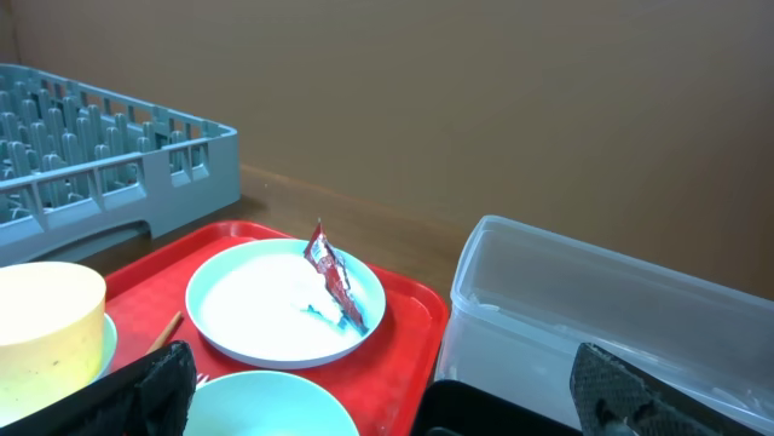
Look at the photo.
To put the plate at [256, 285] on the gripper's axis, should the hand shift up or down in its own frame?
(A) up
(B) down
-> B
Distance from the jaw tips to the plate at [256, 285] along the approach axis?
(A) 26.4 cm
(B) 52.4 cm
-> A
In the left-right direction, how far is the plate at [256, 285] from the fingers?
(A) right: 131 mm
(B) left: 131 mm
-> B
